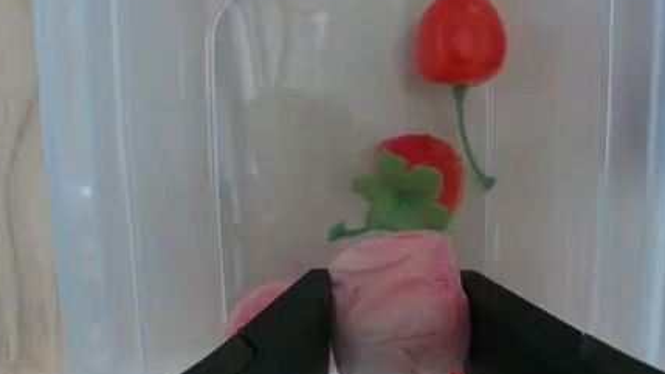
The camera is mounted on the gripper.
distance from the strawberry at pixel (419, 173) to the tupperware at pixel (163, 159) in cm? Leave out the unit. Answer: 7.1
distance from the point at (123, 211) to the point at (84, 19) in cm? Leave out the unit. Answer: 5.2
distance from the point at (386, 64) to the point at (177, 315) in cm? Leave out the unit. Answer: 9.5
